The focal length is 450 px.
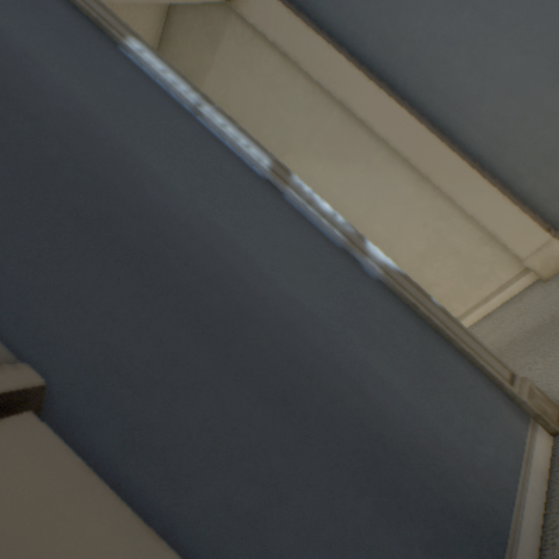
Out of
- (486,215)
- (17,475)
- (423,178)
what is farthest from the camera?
(423,178)

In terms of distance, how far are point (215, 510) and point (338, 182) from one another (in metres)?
2.23

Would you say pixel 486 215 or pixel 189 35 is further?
pixel 189 35

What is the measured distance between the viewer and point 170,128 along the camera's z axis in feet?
4.18

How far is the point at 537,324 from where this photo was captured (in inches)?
75.3

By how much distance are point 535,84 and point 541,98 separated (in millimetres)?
62

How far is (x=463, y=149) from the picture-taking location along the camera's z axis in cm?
229

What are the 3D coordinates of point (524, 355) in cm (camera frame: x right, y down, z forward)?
(95, 30, 178)

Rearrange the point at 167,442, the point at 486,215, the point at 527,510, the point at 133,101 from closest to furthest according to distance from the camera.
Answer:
the point at 167,442
the point at 527,510
the point at 133,101
the point at 486,215

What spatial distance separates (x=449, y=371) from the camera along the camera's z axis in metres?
1.19

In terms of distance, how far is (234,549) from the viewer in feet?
2.14

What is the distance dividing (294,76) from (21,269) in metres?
2.12

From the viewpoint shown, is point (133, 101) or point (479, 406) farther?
point (133, 101)

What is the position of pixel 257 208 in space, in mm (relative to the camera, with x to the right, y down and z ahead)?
(-63, -185, 1239)

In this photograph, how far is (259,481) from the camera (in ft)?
2.44

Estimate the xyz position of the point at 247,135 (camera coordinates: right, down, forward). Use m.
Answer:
(-0.10, -0.43, 1.41)

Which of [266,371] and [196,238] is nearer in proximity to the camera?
[266,371]

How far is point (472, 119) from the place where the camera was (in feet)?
7.27

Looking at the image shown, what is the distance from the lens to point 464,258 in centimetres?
249

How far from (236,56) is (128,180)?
1.89 metres

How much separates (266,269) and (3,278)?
0.56 m

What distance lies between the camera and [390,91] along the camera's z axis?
2.30 m

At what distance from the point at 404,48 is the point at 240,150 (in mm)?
1306
